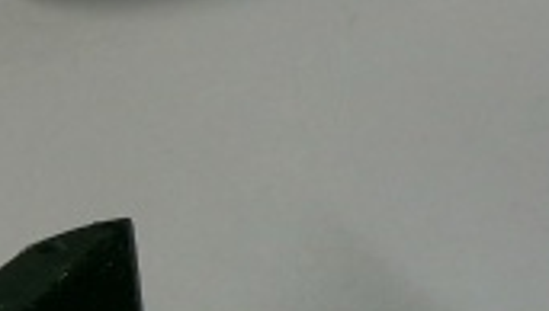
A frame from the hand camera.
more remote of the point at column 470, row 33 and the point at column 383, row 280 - the point at column 470, row 33
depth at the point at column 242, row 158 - 0.156 m
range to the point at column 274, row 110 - 0.161 m
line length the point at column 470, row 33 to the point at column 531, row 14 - 0.014 m
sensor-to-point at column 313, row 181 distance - 0.145 m
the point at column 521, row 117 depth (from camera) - 0.135 m
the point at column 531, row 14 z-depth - 0.151 m
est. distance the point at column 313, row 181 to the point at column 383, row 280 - 0.029 m
